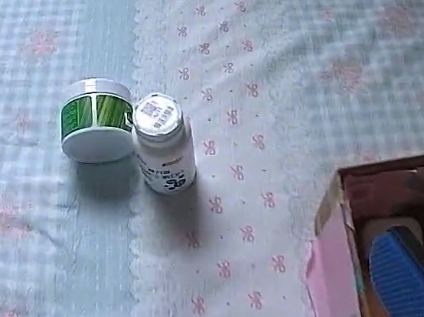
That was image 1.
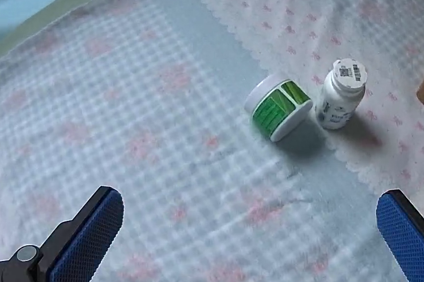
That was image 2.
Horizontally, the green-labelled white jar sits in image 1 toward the left.
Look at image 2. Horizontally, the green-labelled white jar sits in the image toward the right.
